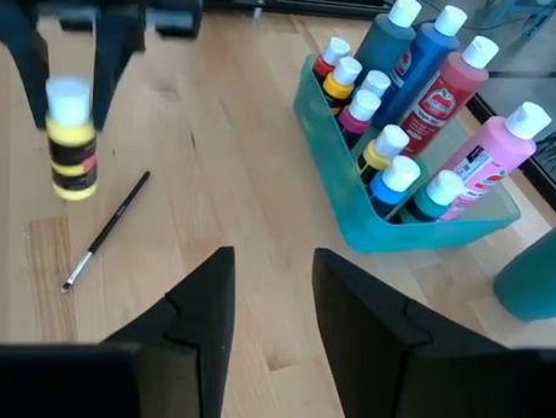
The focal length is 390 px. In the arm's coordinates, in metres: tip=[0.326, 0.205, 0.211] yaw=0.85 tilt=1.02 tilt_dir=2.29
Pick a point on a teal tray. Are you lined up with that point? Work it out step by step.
Teal tray: at (364, 219)
Going straight down, the gripper lands at: (189, 406)
Offset right in the picture ~ 0.151 m
Offset up in the picture ~ 0.161 m
Picture right, in the arm's axes = (cos(yaw), sin(yaw)) = (cos(0.85), sin(0.85)) = (0.660, 0.751)
Picture up, in the arm's axes = (-sin(yaw), cos(yaw)) = (-0.751, 0.660)
Move = offset right * picture right + offset up * picture up = 0.151 * (0.660, 0.751) + 0.161 * (-0.751, 0.660) = (-0.021, 0.220) m
New position = tip + move = (0.326, 0.205) + (-0.021, 0.220) = (0.305, 0.425) m
Length of the move = sqrt((-0.021)**2 + 0.220**2) = 0.221 m
Lined up (within 0.02 m)? 0.221 >= 0.02, so no
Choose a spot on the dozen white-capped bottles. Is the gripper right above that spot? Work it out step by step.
Dozen white-capped bottles: at (425, 116)
Going straight down, the gripper lands at: (189, 406)
Offset right in the picture ~ 0.246 m
Offset up in the picture ~ 0.304 m
Picture right, in the arm's axes = (cos(yaw), sin(yaw)) = (cos(0.85), sin(0.85)) = (0.660, 0.751)
Picture up, in the arm's axes = (-sin(yaw), cos(yaw)) = (-0.751, 0.660)
Move = offset right * picture right + offset up * picture up = 0.246 * (0.660, 0.751) + 0.304 * (-0.751, 0.660) = (-0.066, 0.385) m
New position = tip + move = (0.326, 0.205) + (-0.066, 0.385) = (0.260, 0.590) m
Length of the move = sqrt((-0.066)**2 + 0.385**2) = 0.391 m
Lined up (within 0.02 m)? 0.391 >= 0.02, so no
